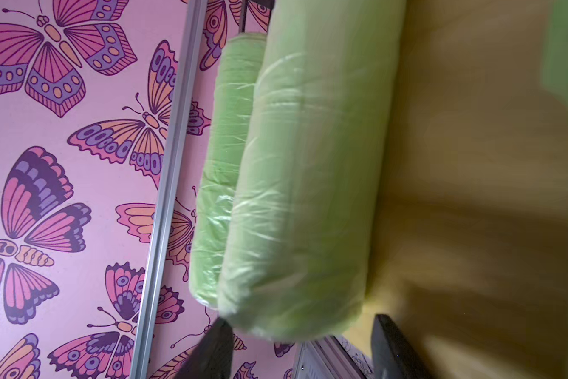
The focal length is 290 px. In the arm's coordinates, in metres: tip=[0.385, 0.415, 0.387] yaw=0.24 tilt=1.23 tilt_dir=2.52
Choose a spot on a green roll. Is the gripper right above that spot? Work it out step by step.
Green roll: at (241, 60)
Going straight down, the gripper lands at: (361, 327)
Error right in the image ≈ -0.038 m
Error up in the image ≈ 0.123 m
Image right, in the arm's axes = (cos(yaw), sin(yaw)) = (cos(0.24), sin(0.24)) = (0.971, 0.238)
Image up, in the arm's axes = (-sin(yaw), cos(yaw)) = (-0.238, 0.971)
Move = error right · image right + error up · image up = -0.038 · (0.971, 0.238) + 0.123 · (-0.238, 0.971) = (-0.066, 0.110) m
Target = tip + move = (0.385, 0.415) + (-0.066, 0.110) = (0.319, 0.525) m
Length of the move = √((-0.066)² + 0.110²) = 0.128 m
Lined up (within 0.02 m)? 0.128 ≥ 0.02, so no
